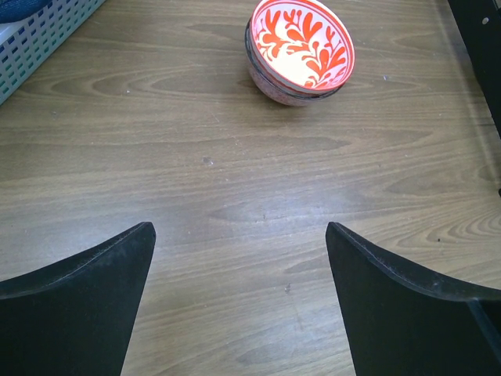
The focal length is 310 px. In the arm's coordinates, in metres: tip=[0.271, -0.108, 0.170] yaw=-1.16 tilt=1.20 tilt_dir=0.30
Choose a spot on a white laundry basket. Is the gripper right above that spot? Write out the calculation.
White laundry basket: pixel (28, 41)
Going straight down, the gripper lands at: (201, 259)
Error right in the image ≈ -0.153 m
Error up in the image ≈ 0.159 m
Image right, in the arm's axes = (cos(yaw), sin(yaw)) = (cos(-1.16), sin(-1.16)) = (0.399, -0.917)
Image up, in the arm's axes = (-sin(yaw), cos(yaw)) = (0.917, 0.399)
Move = error right · image right + error up · image up = -0.153 · (0.399, -0.917) + 0.159 · (0.917, 0.399) = (0.085, 0.204) m
Target = tip + move = (0.271, -0.108) + (0.085, 0.204) = (0.356, 0.096) m
Length of the move = √(0.085² + 0.204²) = 0.221 m
Lined up (within 0.02 m)? 0.221 ≥ 0.02, so no
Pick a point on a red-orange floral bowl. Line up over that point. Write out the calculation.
Red-orange floral bowl: pixel (301, 43)
Going straight down, the gripper lands at: (201, 259)
Error right in the image ≈ 0.097 m
Error up in the image ≈ 0.239 m
Image right, in the arm's axes = (cos(yaw), sin(yaw)) = (cos(-1.16), sin(-1.16)) = (0.399, -0.917)
Image up, in the arm's axes = (-sin(yaw), cos(yaw)) = (0.917, 0.399)
Move = error right · image right + error up · image up = 0.097 · (0.399, -0.917) + 0.239 · (0.917, 0.399) = (0.258, 0.006) m
Target = tip + move = (0.271, -0.108) + (0.258, 0.006) = (0.529, -0.102) m
Length of the move = √(0.258² + 0.006²) = 0.258 m
Lined up before the move (within 0.02 m)? 0.258 ≥ 0.02, so no
